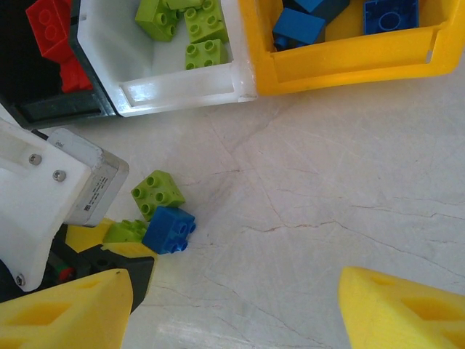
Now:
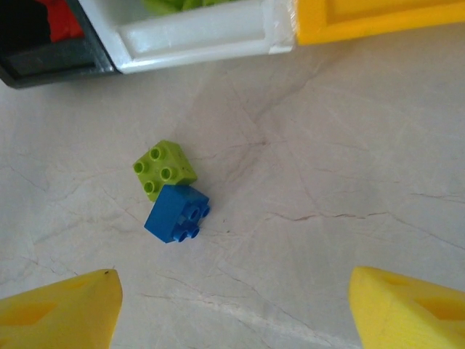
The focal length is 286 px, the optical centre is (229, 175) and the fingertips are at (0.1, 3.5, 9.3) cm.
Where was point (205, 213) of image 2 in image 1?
[191, 229]
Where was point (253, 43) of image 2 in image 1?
[226, 95]
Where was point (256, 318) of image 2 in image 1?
[236, 316]
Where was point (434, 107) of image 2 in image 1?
[363, 140]
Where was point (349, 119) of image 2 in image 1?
[303, 150]
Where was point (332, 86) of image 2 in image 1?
[288, 125]
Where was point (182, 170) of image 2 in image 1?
[173, 194]
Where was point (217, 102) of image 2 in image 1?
[200, 139]
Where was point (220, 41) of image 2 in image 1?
[200, 93]
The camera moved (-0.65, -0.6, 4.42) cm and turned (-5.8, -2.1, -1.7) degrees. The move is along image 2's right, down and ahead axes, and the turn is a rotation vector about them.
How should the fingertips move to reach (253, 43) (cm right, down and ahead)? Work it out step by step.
In image 1: (226, 95)
Lens distortion: small
Without the rotation = (226, 95) rotated by (5.8, 2.1, 1.7) degrees = (239, 63)
Parallax in y = 63 − 43 = 20 px
Pixels from centre = 63 − 175 = -112 px
Depth = (focal length × move down − pixels from centre × move ahead) / parallax = (286 × (-0.6) − (-112) × 4.42) / 20 = (-171.6 − (-495.04)) / 20 = 323.44 / 20 = 16.2 cm
Right of the camera = (x − centre x) × depth / focal length = (253 − 229) × 16.2 / 286 = 1.4 cm
Down from the camera = (y − centre y) × depth / focal length = (43 − 175) × 16.2 / 286 = -7.5 cm
From the fingertips = (right, down, depth) − fingertips = (1.4, -7.5, 16.2) − (0.1, 3.5, 9.3) = (1.3, -11.0, 6.9) cm
Would the fingertips close on that exact spot? no
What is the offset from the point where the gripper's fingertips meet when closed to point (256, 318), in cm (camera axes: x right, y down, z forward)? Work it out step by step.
In image 1: (236, 316)
Lens distortion: small
Without the rotation = (236, 316) rotated by (5.8, 2.1, 1.7) degrees = (242, 282)
Parallax in y = 282 − 318 = -36 px
Pixels from centre = 282 − 175 = 107 px
Depth = (focal length × move down − pixels from centre × move ahead) / parallax = (286 × (-0.6) − 107 × 4.42) / (-36) = (-171.6 − 472.94) / (-36) = -644.54 / (-36) = 17.9 cm
Right of the camera = (x − centre x) × depth / focal length = (256 − 229) × 17.9 / 286 = 1.7 cm
Down from the camera = (y − centre y) × depth / focal length = (318 − 175) × 17.9 / 286 = 8.9 cm
From the fingertips = (right, down, depth) − fingertips = (1.7, 8.9, 17.9) − (0.1, 3.5, 9.3) = (1.6, 5.4, 8.6) cm
Would the fingertips close on that exact spot? no
